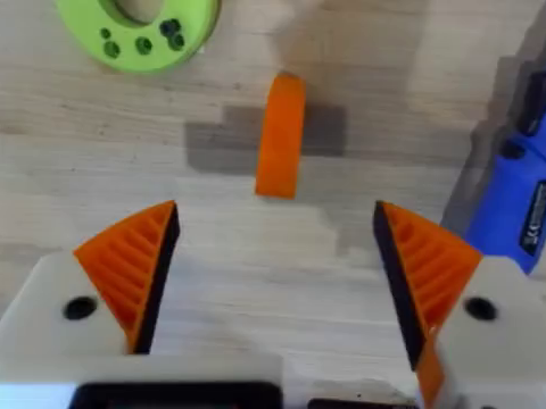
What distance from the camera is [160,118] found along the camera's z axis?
0.274m

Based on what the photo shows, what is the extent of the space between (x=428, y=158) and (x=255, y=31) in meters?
0.139

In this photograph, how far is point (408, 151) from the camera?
10.85 inches

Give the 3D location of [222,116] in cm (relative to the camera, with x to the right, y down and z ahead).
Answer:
(-3.3, -5.8, 27.1)

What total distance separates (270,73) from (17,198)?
210 mm

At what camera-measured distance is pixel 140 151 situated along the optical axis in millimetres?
286

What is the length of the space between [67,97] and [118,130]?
0.037 m

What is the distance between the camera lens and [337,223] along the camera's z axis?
0.305m

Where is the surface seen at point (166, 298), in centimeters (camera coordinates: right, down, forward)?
(-8.9, 7.8, 34.8)

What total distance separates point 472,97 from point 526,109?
0.106 ft

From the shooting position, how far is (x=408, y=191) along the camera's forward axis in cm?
28.9

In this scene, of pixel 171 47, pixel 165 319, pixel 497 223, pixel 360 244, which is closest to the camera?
pixel 171 47

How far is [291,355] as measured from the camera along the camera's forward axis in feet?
1.221

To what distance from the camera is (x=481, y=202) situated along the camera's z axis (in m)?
0.268

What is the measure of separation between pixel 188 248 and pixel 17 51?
0.566 ft

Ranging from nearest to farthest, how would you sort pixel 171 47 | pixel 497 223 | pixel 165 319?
pixel 171 47, pixel 497 223, pixel 165 319

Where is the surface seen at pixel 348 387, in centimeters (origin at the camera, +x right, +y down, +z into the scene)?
(7.0, 17.1, 38.9)

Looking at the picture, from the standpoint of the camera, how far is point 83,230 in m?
0.320

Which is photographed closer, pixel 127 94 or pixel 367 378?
pixel 127 94

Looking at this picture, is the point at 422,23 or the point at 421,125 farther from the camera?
the point at 421,125

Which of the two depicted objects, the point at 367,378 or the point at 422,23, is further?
the point at 367,378

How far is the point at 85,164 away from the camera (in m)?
0.293

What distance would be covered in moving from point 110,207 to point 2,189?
80mm
